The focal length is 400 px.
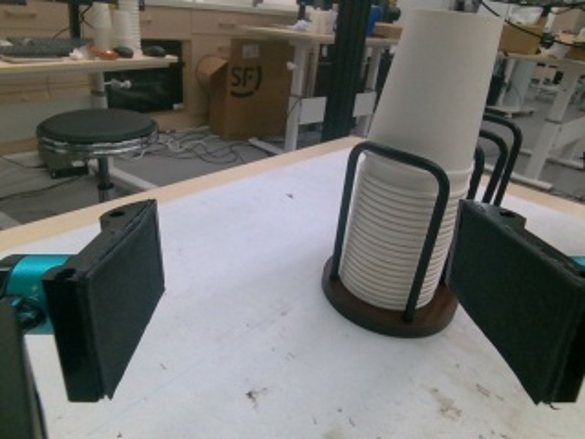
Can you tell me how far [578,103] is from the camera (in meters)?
2.843

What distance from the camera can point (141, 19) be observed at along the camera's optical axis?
93.59 inches

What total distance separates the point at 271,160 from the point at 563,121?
2.473 m

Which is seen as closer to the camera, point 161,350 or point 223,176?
point 161,350

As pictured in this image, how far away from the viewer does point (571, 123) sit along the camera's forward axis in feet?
8.257

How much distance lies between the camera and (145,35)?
7.979 feet

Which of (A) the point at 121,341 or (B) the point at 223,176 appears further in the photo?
(B) the point at 223,176

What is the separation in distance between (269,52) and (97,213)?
244.4 cm

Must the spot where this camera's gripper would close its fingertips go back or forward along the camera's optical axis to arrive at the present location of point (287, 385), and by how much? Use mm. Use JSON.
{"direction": "forward", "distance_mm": 126}

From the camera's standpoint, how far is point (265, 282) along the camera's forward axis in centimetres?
32.8

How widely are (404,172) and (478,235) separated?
6.53 inches

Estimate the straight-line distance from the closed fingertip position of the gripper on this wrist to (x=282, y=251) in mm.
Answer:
259

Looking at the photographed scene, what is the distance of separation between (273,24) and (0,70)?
7.473 ft

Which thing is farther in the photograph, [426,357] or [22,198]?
[22,198]

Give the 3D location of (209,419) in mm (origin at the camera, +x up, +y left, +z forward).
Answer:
(-109, 46, 214)

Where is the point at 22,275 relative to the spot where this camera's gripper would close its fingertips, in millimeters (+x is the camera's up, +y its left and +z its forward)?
(-3, 55, -41)

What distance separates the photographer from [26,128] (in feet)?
5.095

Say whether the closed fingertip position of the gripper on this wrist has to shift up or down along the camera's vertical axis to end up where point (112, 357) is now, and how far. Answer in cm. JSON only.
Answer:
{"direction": "down", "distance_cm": 1.9}

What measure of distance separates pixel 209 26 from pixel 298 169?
250.6cm

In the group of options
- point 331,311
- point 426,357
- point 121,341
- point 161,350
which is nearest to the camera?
point 121,341

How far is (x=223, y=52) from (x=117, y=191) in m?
1.429

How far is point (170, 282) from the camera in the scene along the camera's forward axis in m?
0.314

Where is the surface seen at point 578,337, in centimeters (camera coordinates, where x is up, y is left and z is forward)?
(-1.9, -4.6, 6.7)

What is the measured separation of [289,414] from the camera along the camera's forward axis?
22.3 cm

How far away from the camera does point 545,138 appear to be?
7.972 ft

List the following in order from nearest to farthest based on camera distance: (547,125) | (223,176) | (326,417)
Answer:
(326,417)
(223,176)
(547,125)

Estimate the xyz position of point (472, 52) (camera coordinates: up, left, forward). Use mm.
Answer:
(96, -103, 233)
